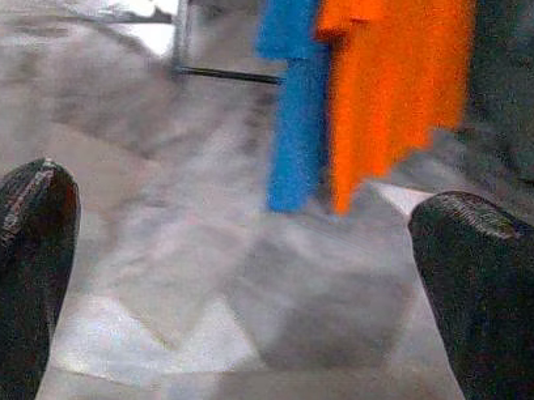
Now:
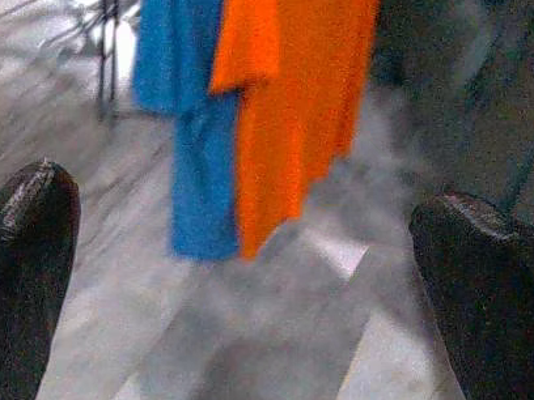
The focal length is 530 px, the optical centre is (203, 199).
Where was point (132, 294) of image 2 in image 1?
[213, 229]
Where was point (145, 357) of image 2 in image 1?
[230, 281]
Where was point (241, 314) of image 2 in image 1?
[314, 248]
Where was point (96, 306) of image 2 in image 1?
[181, 238]
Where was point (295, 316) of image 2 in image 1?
[364, 251]
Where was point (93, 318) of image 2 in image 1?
[180, 247]
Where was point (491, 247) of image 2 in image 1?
on the gripper
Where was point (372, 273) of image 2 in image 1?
hidden
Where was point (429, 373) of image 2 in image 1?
hidden
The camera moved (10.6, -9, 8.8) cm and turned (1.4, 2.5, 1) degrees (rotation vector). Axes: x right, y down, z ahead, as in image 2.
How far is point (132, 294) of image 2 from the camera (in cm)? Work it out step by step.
Same point in image 1: (213, 229)
Lens distortion: small
Without the rotation = (213, 229) rotated by (-1.4, -2.5, -1) degrees = (191, 242)
Disparity in x = 191 - 132 = 59 px
Pixels from centre = 191 - 203 = -12 px
Depth = (focal length · move right - pixels from centre · move ahead) / disparity = (530 · 10.6 - (-12) · 8.8) / 59 = (5618 - (-105.6)) / 59 = 5723.6 / 59 = 97.0 cm
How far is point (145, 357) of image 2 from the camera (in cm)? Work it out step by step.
Same point in image 1: (230, 281)
Lens distortion: small
Without the rotation = (230, 281) rotated by (-1.4, -2.5, -1) degrees = (208, 294)
Disparity in x = 208 - 145 = 63 px
Pixels from centre = 208 - 203 = 5 px
Depth = (focal length · move right - pixels from centre · move ahead) / disparity = (530 · 10.6 - 5 · 8.8) / 63 = (5618 - 44) / 63 = 5574 / 63 = 88.5 cm
